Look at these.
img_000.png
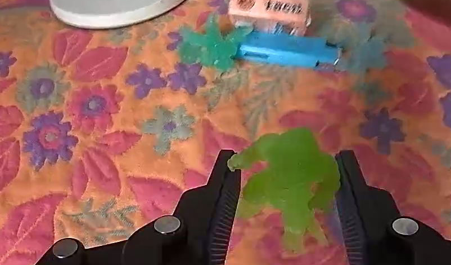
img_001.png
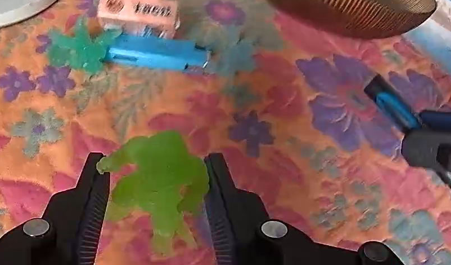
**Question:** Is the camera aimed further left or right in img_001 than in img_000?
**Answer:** right

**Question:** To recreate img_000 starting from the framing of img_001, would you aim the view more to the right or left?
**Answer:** left

